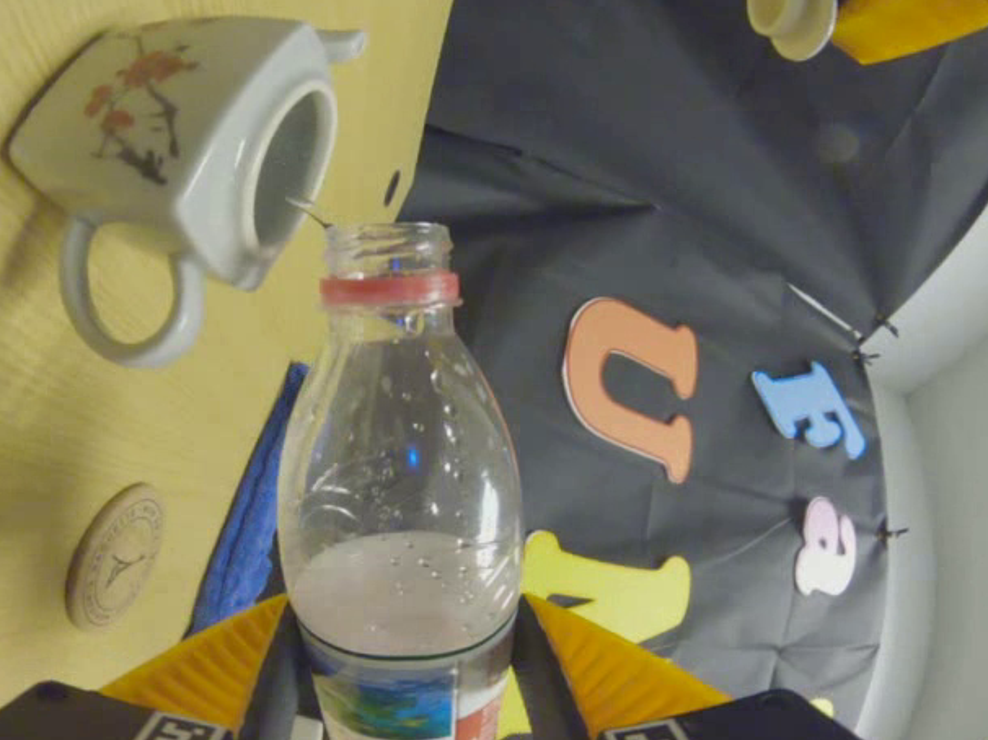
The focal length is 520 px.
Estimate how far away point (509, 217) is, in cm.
109.2
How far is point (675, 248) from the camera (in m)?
1.201
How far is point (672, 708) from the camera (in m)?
0.074
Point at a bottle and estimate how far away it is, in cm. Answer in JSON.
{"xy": [396, 462], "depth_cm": 10.4}
